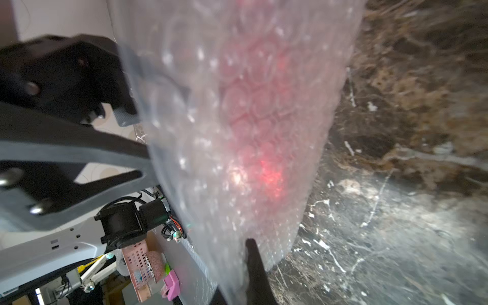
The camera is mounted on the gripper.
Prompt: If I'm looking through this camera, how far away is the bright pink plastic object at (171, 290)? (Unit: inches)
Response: 24.0 in

